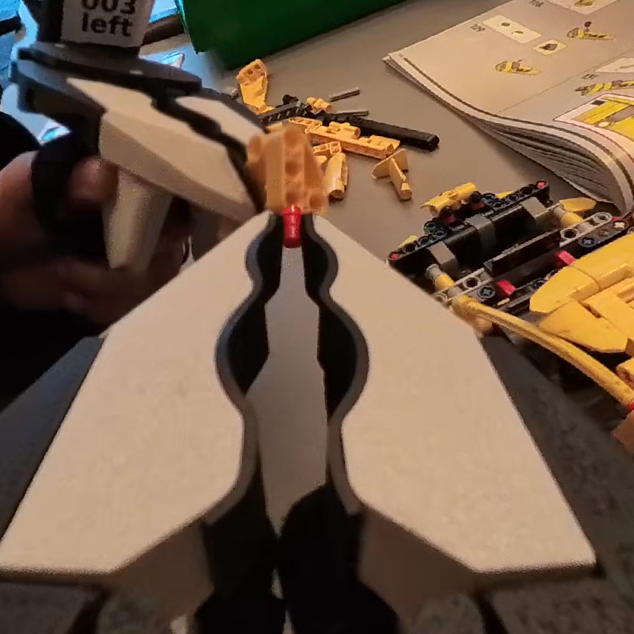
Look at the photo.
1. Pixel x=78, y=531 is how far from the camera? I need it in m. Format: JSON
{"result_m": 0.068}
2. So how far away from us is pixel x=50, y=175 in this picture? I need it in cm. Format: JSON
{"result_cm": 21.5}
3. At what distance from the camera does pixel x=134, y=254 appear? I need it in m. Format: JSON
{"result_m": 0.210}
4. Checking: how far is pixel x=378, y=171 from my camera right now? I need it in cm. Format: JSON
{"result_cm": 37.1}
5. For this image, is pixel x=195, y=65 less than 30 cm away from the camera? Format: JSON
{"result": false}
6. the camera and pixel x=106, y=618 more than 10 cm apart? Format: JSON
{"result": false}
